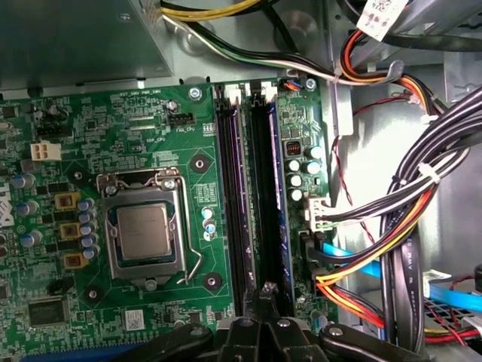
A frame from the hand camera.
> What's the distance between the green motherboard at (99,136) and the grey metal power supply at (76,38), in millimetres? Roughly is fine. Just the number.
64
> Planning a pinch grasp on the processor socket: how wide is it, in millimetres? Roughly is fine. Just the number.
30
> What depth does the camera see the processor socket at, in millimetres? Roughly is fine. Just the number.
181
